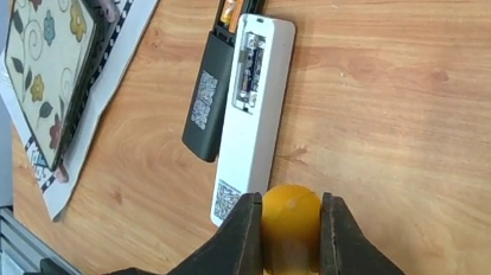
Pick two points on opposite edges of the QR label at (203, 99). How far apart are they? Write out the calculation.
Actual size ≈ 3.9 cm
Endpoints: (197, 125), (210, 74)
Size in the image = √((210 − 197)² + (125 − 74)²) = 53 px
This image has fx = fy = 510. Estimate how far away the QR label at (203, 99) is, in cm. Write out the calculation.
Depth = focal length × actual size ÷ size in the image = 510 × 3.9 ÷ 53 = 37.5 cm
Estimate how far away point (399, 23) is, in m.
0.269
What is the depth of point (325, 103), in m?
0.309
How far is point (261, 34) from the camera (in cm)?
31.8
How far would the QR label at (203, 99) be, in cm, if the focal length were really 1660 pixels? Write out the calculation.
Depth = focal length × actual size ÷ size in the image = 1660 × 3.9 ÷ 53 = 122.2 cm
